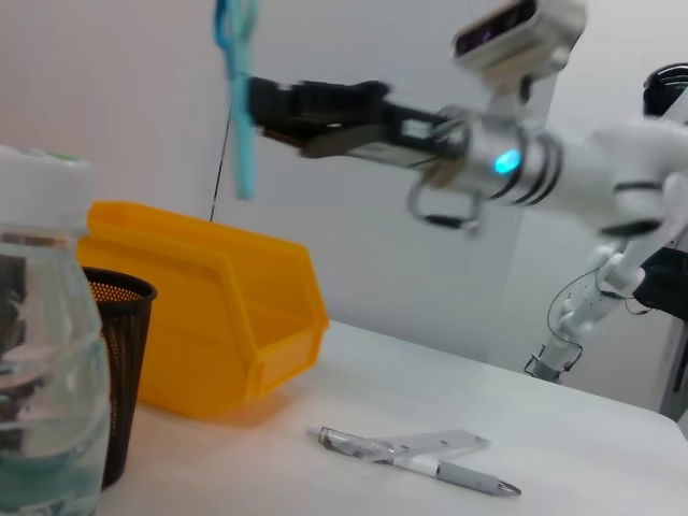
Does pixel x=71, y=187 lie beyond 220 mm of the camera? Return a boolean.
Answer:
false
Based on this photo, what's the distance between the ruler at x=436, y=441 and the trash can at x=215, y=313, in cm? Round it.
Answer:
20 cm
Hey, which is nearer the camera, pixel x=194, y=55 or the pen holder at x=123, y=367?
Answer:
the pen holder at x=123, y=367
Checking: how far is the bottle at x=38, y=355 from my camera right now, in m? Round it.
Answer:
0.16 m
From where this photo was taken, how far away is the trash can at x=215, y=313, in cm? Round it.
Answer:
43 cm
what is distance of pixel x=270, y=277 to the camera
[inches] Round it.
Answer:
22 in
